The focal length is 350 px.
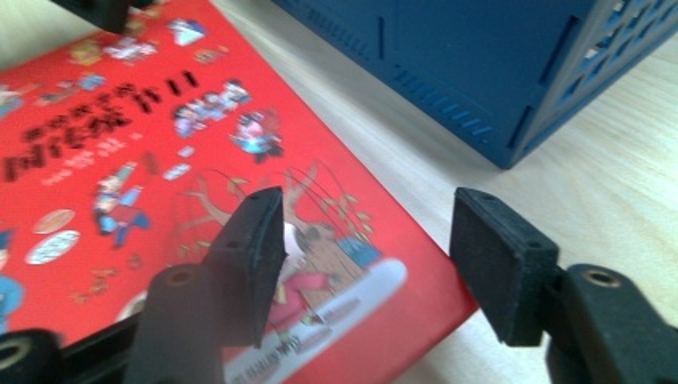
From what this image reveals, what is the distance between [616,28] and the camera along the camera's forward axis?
0.404 ft

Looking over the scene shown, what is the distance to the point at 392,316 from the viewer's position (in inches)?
3.34

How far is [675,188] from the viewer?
147 millimetres

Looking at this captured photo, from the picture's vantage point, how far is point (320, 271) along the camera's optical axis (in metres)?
0.093

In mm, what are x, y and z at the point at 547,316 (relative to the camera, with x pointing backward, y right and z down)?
(-67, 40, 24)

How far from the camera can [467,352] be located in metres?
0.125

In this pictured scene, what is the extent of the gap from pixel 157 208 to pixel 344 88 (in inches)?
4.95

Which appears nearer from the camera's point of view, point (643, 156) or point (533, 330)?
point (533, 330)

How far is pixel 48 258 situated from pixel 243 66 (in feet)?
0.371

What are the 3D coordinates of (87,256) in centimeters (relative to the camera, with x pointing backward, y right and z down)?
(-10.7, -7.8, 2.0)

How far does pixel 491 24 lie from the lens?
0.123 m

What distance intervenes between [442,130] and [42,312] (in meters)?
0.172

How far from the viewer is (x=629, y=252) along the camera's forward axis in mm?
136

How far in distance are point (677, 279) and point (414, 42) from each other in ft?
0.458

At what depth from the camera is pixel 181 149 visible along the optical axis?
0.139 metres

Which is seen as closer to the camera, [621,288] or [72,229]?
[621,288]

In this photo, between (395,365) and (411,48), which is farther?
(411,48)
